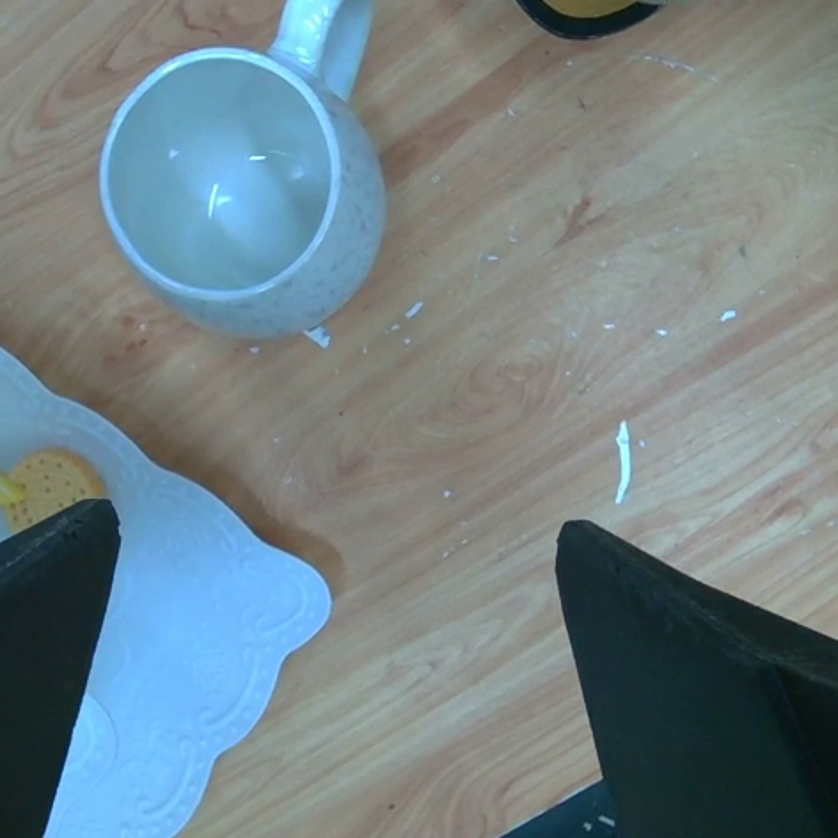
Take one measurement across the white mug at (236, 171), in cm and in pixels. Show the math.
Actual span ≈ 9.1 cm
Edges: (99, 182), (377, 161)
Span in pixels = √((377 - 99)² + (182 - 161)²) = 279 px
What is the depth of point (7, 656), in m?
0.10
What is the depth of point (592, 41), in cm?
30.5
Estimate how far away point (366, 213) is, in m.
0.26
